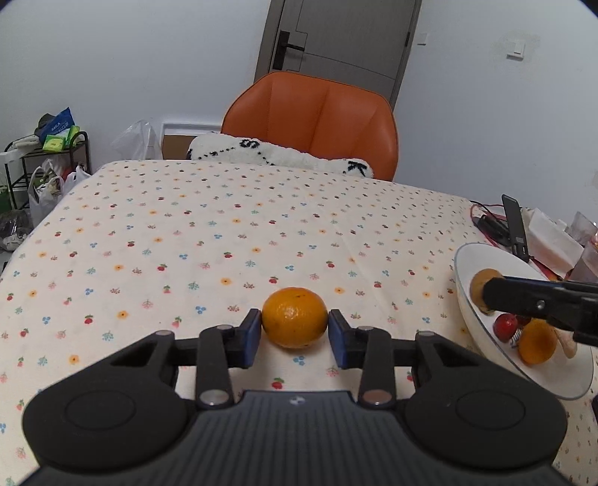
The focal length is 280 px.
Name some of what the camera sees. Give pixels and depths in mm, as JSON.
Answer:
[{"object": "stand", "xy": [515, 224], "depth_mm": 364}, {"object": "white cushion", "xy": [277, 155], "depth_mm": 657}, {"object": "plate", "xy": [467, 262], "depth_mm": 242}, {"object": "orange chair", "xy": [318, 123], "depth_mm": 730}]

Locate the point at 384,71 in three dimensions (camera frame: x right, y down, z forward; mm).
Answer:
(540, -1104, 1402)

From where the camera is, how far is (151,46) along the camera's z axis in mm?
1058

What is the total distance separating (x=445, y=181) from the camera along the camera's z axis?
1181 mm

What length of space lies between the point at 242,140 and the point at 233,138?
0.03 metres

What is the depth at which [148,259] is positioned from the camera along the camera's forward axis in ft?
0.67

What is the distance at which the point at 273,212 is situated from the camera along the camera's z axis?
12.00 inches

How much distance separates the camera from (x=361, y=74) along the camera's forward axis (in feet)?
4.61

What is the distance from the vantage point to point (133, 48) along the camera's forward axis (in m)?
1.03

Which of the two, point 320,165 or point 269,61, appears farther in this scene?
point 269,61

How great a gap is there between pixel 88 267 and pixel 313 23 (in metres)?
1.63

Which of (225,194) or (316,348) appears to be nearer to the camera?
(316,348)

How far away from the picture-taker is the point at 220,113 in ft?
4.63

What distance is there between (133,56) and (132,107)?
1.040ft

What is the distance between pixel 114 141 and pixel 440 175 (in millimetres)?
1658

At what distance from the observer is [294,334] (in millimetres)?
144

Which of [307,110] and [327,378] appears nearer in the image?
[327,378]

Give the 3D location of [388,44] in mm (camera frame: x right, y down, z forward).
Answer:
(560, -1258, 1291)
